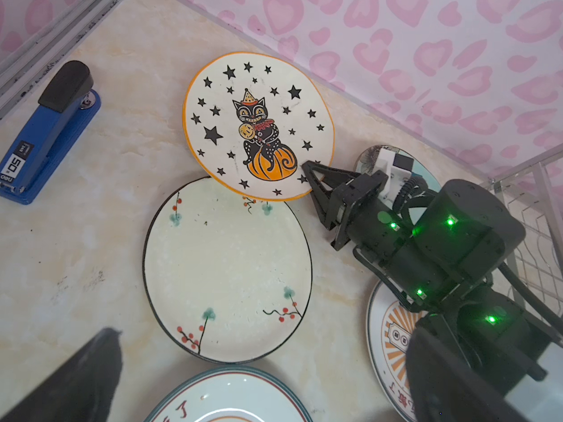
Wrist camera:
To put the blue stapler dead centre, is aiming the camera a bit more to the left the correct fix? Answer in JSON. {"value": "yes"}
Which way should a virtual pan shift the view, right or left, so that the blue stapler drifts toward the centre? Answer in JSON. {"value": "left"}
